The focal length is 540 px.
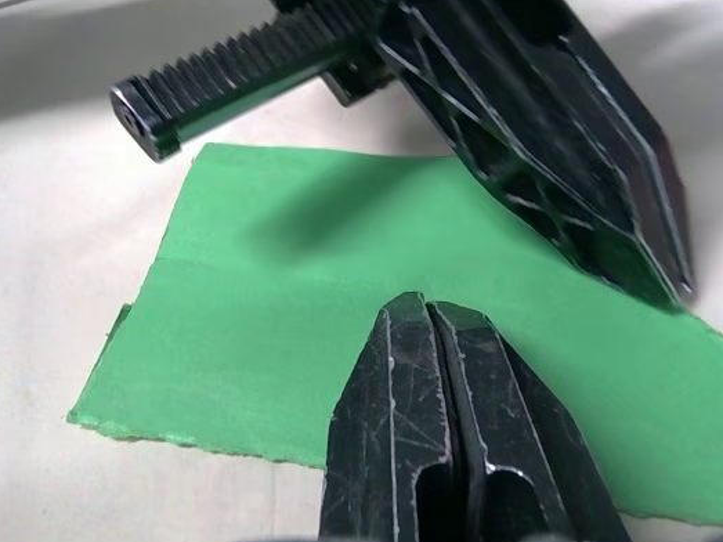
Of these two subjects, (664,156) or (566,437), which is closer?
(566,437)

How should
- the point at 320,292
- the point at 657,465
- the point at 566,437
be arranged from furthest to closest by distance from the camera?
the point at 320,292, the point at 657,465, the point at 566,437

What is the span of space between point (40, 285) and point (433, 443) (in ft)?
0.35

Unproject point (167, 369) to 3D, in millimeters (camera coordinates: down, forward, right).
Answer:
(20, 111, -39)

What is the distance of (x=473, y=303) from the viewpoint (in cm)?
10.7

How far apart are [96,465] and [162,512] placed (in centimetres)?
1.7

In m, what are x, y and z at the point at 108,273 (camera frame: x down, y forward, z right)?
(0.000, 0.126, -0.057)

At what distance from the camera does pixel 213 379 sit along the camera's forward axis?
10.8 centimetres

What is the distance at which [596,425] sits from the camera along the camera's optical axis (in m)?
0.09

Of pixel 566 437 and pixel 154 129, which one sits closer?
pixel 566 437

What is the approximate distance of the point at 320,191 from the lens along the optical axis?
12.9 cm

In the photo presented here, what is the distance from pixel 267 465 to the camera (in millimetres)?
95

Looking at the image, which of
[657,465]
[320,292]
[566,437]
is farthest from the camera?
[320,292]

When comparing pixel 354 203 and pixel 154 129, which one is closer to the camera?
pixel 154 129

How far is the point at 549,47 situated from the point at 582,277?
0.04m

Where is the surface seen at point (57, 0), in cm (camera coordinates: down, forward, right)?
(-11.4, 22.8, -12.8)

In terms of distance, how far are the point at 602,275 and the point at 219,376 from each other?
7.7 cm

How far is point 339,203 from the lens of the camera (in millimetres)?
126

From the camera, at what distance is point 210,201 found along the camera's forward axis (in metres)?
0.13

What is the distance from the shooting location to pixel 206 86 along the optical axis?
3.83 inches

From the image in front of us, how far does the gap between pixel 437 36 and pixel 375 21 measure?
1.5 centimetres

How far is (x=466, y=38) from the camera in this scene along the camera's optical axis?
94 millimetres

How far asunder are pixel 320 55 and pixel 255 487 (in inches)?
3.07
